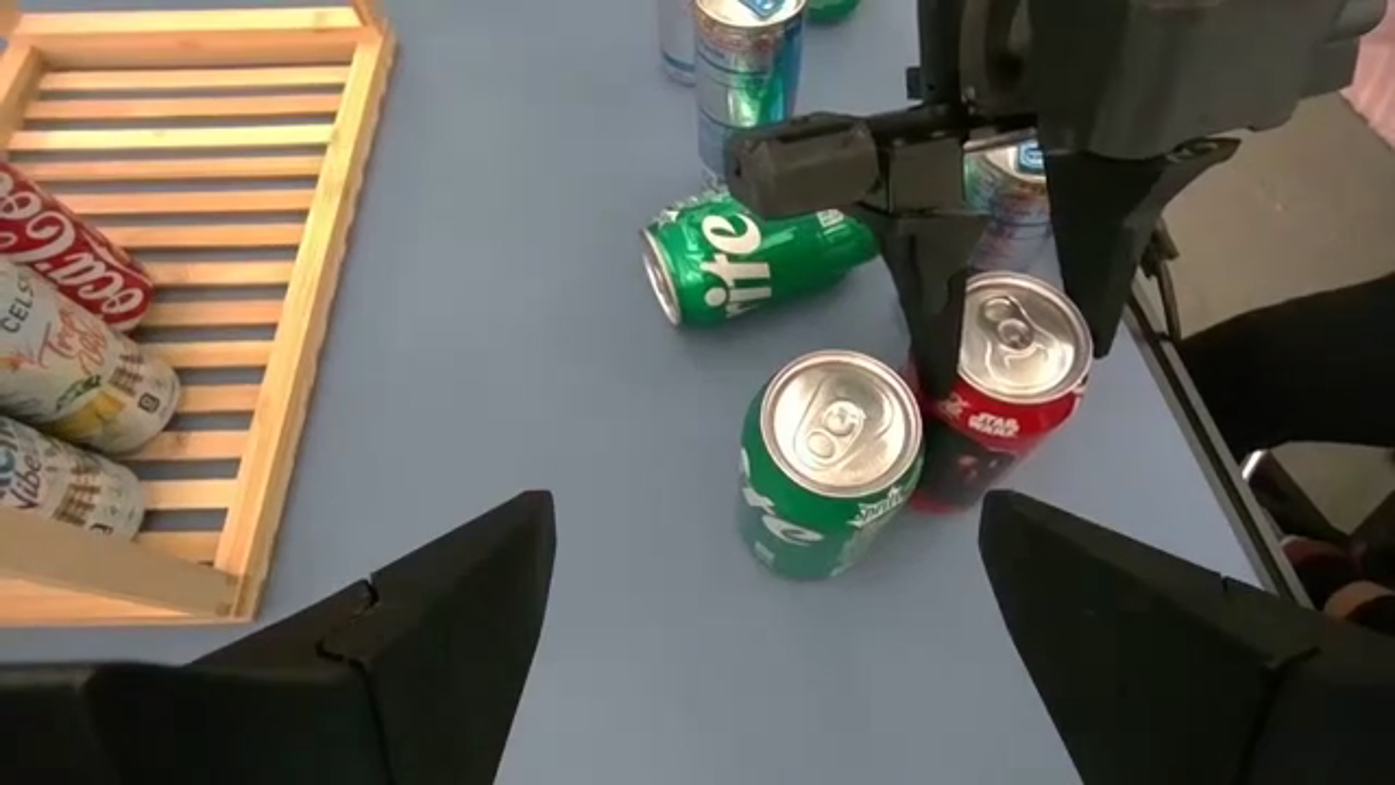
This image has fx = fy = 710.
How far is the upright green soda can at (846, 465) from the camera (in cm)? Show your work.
True span ≈ 6.5 cm
Opposite edges: (739, 461), (922, 468)
Span in pixels = √((922 - 739)² + (468 - 461)²) = 183 px
Distance = focal length × true span / span in pixels = 710 × 6.5 / 183 = 25.2 cm
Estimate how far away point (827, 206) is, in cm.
21.3
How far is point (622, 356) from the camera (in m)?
0.396
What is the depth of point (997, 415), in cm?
25.6
